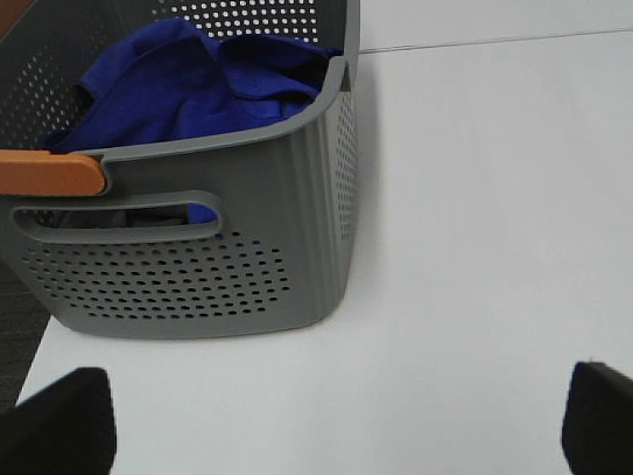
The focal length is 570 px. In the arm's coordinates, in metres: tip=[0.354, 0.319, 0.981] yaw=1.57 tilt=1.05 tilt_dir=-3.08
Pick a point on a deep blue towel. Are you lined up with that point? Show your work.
Deep blue towel: pixel (189, 76)
Where the gripper would land if it went straight down: below the picture
Gap right in the picture ≈ -0.143 m
Gap up in the picture ≈ 0.383 m
Picture right, in the arm's axes = (cos(yaw), sin(yaw)) = (cos(1.57), sin(1.57)) = (0.001, 1.000)
Picture up, in the arm's axes = (-sin(yaw), cos(yaw)) = (-1.000, 0.001)
Move = gap right · picture right + gap up · picture up = -0.143 · (0.001, 1.000) + 0.383 · (-1.000, 0.001) = (-0.383, -0.143) m
Goal = tip + move = (0.354, 0.319) + (-0.383, -0.143) = (-0.029, 0.176) m
Distance to move = √((-0.383)² + (-0.143)²) = 0.409 m
Lined up (within 0.02 m)? 0.409 ≥ 0.02, so no
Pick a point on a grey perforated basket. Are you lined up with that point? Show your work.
Grey perforated basket: pixel (201, 252)
Where the gripper would land if it went straight down: below the picture
Gap right in the picture ≈ -0.098 m
Gap up in the picture ≈ 0.174 m
Picture right, in the arm's axes = (cos(yaw), sin(yaw)) = (cos(1.57), sin(1.57)) = (0.001, 1.000)
Picture up, in the arm's axes = (-sin(yaw), cos(yaw)) = (-1.000, 0.001)
Move = gap right · picture right + gap up · picture up = -0.098 · (0.001, 1.000) + 0.174 · (-1.000, 0.001) = (-0.174, -0.098) m
Goal = tip + move = (0.354, 0.319) + (-0.174, -0.098) = (0.180, 0.221) m
Distance to move = √((-0.174)² + (-0.098)²) = 0.200 m
Lined up (within 0.02 m)? 0.200 ≥ 0.02, so no
